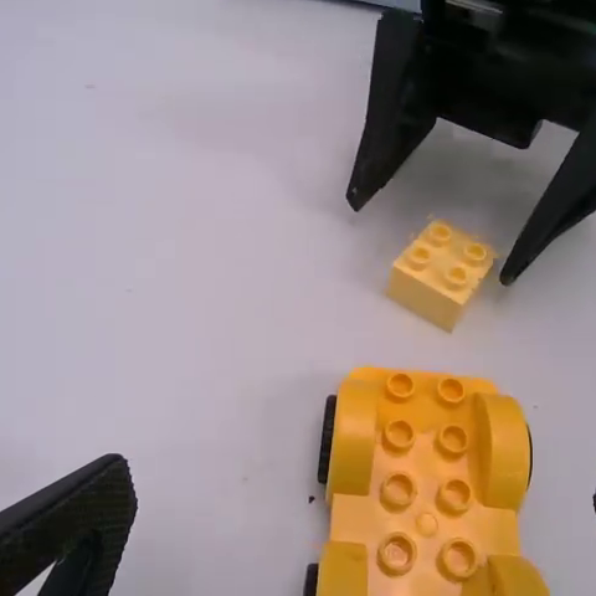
- Pick the item nearer the photo's right edge: the dark wheel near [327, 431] or the pale yellow plastic block near [437, 273]?
- the pale yellow plastic block
- Shifting my gaze from the pale yellow plastic block near [437, 273] to the dark wheel in this shot, do my eyes move left or right?
- left
- After applying np.flipud to the image, which would appear higher, the pale yellow plastic block near [437, 273] or the dark wheel?
- the dark wheel
